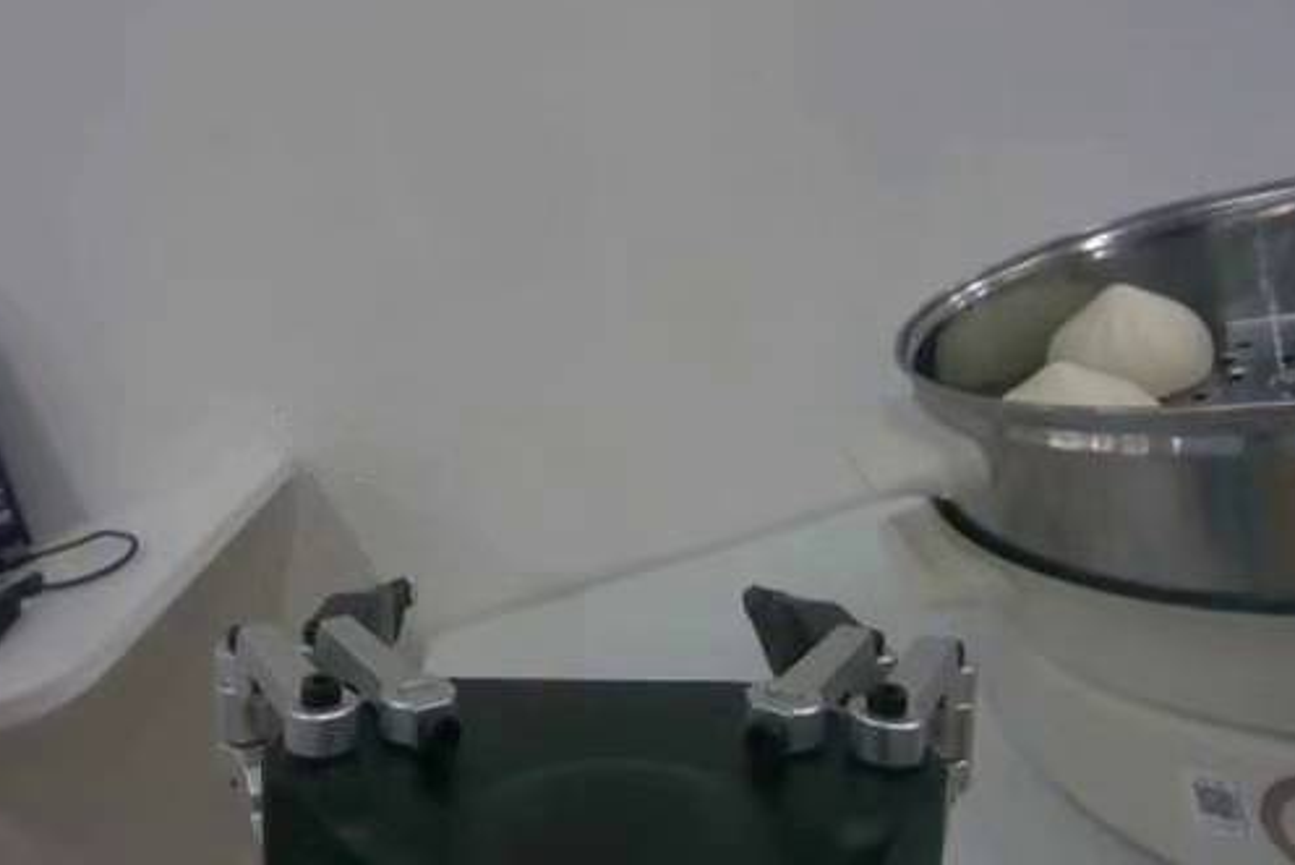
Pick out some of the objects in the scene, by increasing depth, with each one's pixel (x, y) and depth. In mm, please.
1. white steamed bun: [1061, 382], 384 mm
2. white steamed bun: [1157, 343], 429 mm

